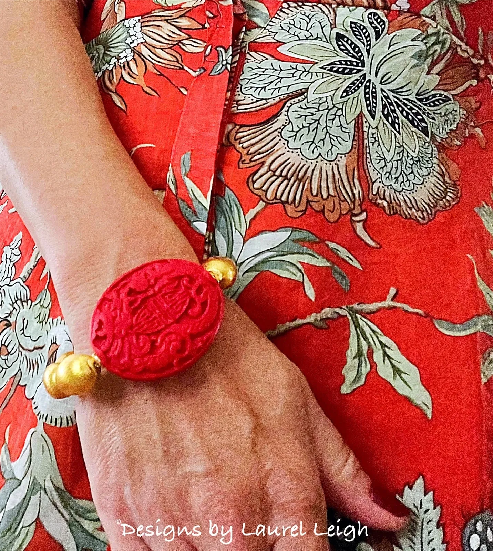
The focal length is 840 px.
How long is the bracelet at [149, 324] physically?
83mm
Checking: how far is the bracelet at [149, 324] from my camera right now?
306mm
how wide would u say the gold bead at [71, 375] is
22mm
How far apart, point to point, are the bracelet at [149, 324] and the gold bead at [71, 375]?
33mm
